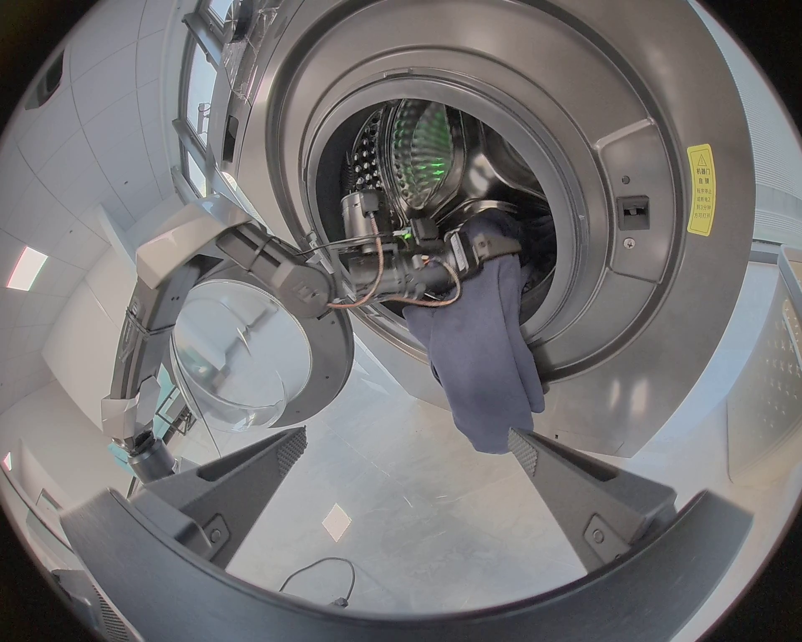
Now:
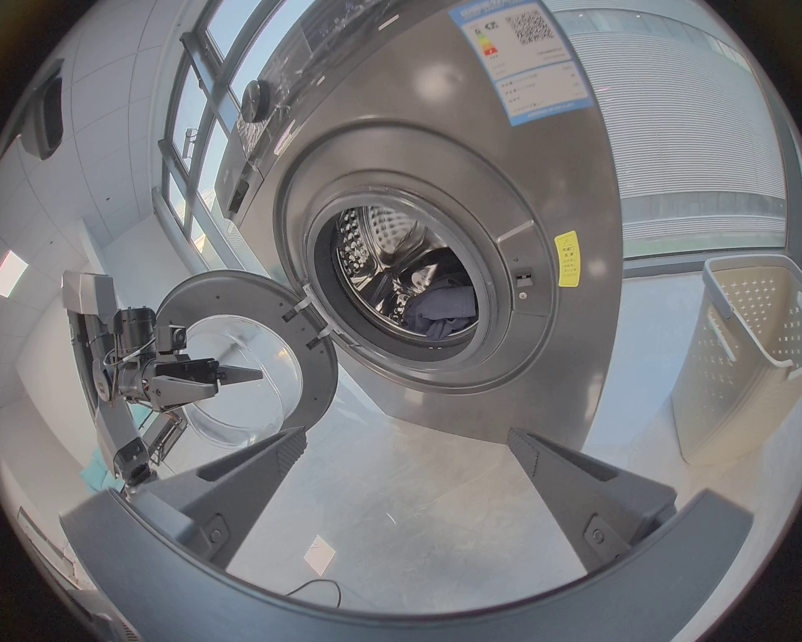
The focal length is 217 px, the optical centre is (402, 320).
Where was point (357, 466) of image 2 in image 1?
[375, 449]
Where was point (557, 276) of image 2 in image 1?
[686, 214]
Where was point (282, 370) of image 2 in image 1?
[287, 343]
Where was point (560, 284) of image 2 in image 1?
[689, 228]
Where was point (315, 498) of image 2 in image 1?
[328, 480]
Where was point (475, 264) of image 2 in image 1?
[563, 184]
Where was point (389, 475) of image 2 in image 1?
[409, 462]
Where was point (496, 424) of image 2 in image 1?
[542, 419]
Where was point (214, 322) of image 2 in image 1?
[210, 288]
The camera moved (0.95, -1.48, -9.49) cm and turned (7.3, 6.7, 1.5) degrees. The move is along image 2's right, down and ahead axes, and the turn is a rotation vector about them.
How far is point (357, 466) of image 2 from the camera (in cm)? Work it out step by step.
In image 1: (375, 449)
Lens distortion: too large to triangulate
Depth by eye ≈ 62.3 cm
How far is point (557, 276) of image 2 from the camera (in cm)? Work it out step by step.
In image 1: (686, 214)
Lens distortion: too large to triangulate
Depth by eye ≈ 18.1 cm
